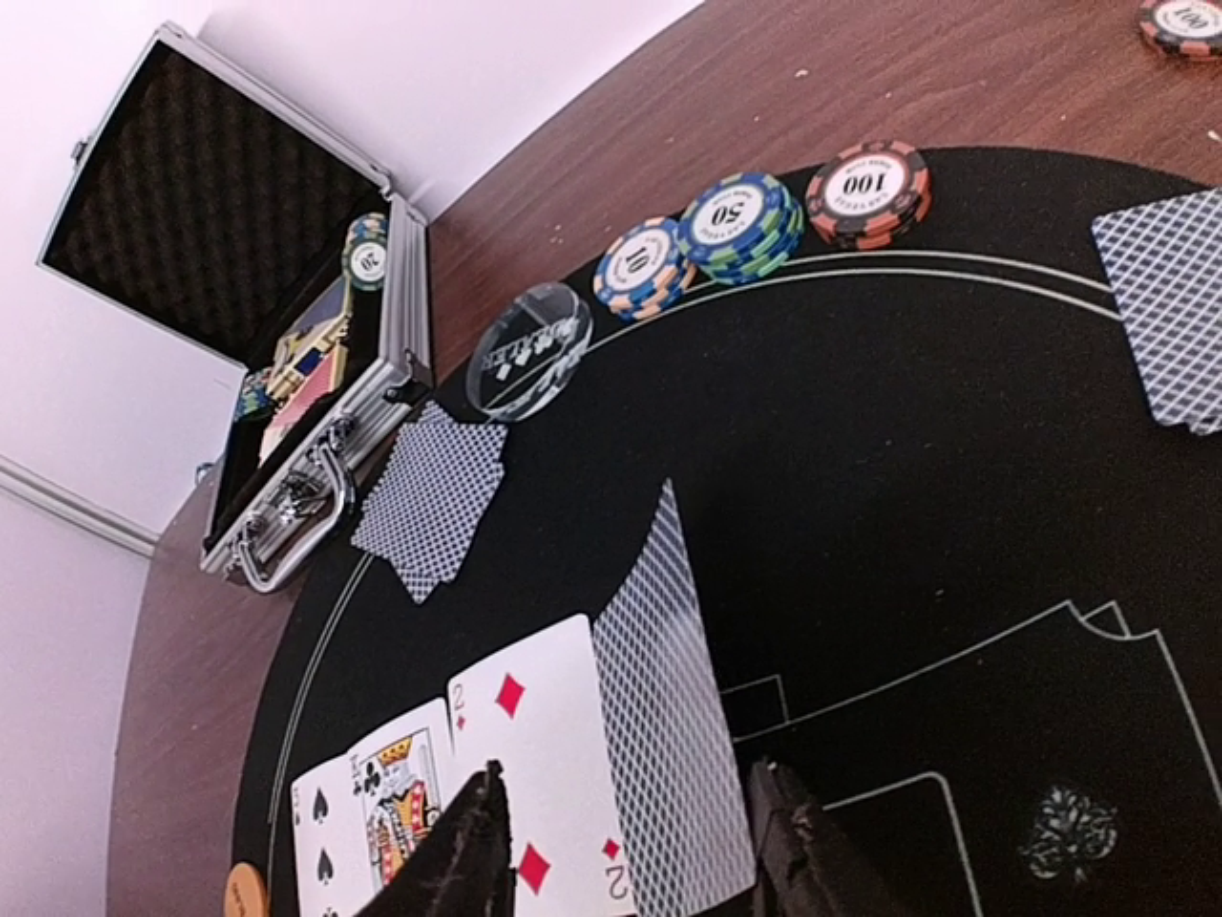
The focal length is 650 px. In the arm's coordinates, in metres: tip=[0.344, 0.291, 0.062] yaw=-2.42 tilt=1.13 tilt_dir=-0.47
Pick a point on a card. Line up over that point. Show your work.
Card: at (524, 705)
Going straight down, the gripper lands at: (770, 802)
Offset right in the image ~ -0.074 m
Offset up in the image ~ 0.032 m
Image right, in the arm's axes = (cos(yaw), sin(yaw)) = (cos(-2.42), sin(-2.42)) = (-0.751, -0.661)
Image up, in the arm's axes = (-sin(yaw), cos(yaw)) = (0.661, -0.751)
Move = offset right * image right + offset up * image up = -0.074 * (-0.751, -0.661) + 0.032 * (0.661, -0.751) = (0.077, 0.025) m
Target = tip + move = (0.344, 0.291) + (0.077, 0.025) = (0.421, 0.316) m
Distance to move = sqrt(0.077**2 + 0.025**2) = 0.081 m
Lined up already (within 0.02 m)? 0.081 >= 0.02, so no
